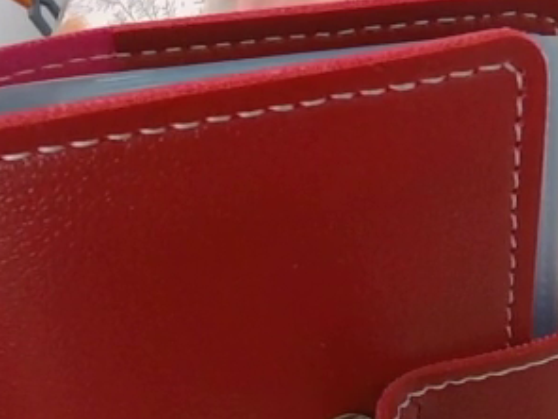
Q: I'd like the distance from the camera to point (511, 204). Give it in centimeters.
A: About 7.6 cm from the camera.
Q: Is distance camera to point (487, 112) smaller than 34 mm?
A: No
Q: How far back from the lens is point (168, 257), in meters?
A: Approximately 0.076 m.
